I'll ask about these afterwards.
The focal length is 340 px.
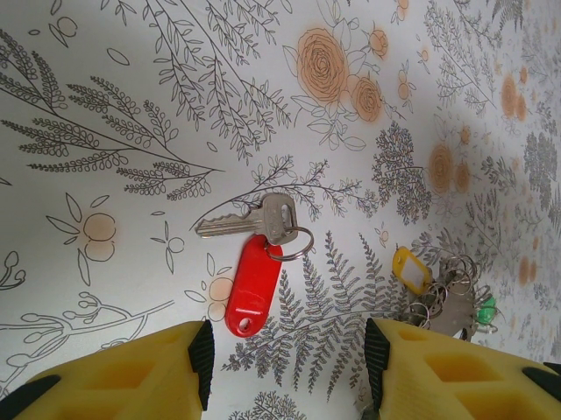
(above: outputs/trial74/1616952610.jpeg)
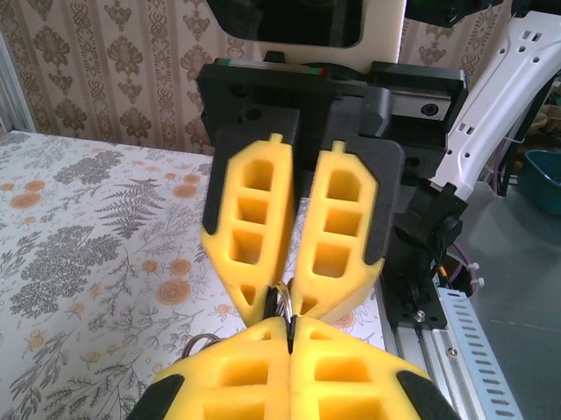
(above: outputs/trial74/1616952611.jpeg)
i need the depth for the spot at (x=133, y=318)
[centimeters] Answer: Approximately 38.1 centimetres.
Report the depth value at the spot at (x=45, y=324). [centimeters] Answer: Approximately 36.4 centimetres.
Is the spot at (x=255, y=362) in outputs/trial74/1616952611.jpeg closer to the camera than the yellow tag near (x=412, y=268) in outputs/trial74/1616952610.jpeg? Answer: Yep.
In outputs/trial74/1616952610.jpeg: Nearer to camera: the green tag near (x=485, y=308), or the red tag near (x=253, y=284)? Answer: The red tag.
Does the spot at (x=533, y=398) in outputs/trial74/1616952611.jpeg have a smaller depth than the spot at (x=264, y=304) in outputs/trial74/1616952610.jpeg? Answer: Nope.
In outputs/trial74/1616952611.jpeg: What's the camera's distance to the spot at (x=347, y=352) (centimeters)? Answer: Approximately 7.1 centimetres.
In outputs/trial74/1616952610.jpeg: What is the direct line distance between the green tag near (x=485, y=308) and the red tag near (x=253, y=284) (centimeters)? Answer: Approximately 29.8 centimetres.
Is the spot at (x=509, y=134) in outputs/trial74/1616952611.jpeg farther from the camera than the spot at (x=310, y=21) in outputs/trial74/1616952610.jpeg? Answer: Yep.
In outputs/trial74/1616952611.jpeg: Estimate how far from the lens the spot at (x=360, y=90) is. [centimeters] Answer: Approximately 11.7 centimetres.
